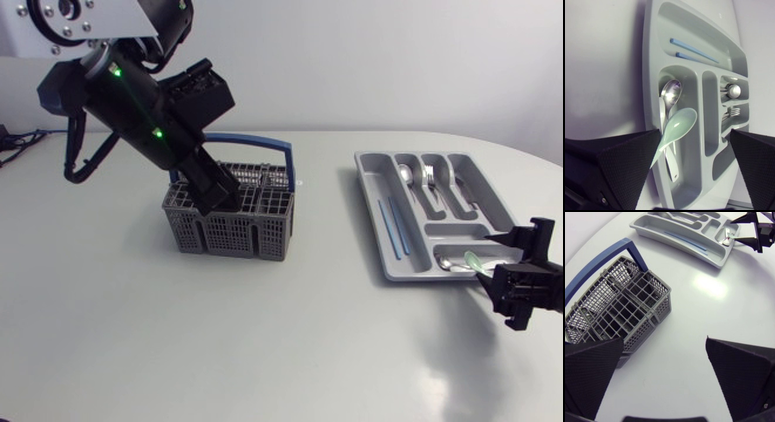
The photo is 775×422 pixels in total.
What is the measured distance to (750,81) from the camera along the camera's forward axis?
0.54 m

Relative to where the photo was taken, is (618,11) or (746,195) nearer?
(618,11)

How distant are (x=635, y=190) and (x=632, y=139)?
37 mm

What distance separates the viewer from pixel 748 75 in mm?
341

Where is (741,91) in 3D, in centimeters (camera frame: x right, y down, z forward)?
(21.6, -4.1, 36.2)

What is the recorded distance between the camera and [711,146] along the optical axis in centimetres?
20.2

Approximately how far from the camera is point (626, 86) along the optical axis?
0.13 meters

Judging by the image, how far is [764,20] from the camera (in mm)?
431

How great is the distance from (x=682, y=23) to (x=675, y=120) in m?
0.15

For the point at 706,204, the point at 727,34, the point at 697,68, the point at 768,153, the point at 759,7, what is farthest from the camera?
the point at 759,7

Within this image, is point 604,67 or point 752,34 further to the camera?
point 752,34

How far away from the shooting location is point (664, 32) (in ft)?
0.54

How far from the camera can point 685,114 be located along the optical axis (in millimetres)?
124

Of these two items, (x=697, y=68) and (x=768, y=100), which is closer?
(x=697, y=68)

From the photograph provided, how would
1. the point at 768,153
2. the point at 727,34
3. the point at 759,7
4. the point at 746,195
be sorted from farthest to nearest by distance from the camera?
the point at 746,195, the point at 759,7, the point at 727,34, the point at 768,153

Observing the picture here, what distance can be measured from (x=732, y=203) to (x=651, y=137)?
24.58 inches

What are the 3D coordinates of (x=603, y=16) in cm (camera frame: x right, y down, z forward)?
(-7.4, -8.7, 10.1)

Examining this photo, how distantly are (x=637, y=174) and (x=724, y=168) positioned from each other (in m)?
0.22

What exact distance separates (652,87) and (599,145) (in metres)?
0.07

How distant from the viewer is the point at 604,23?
10.5 cm

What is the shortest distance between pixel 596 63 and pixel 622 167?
0.09 m

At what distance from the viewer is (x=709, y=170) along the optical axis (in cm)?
18.0

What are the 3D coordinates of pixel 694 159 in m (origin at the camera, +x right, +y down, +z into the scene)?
(0.031, 0.076, 0.172)
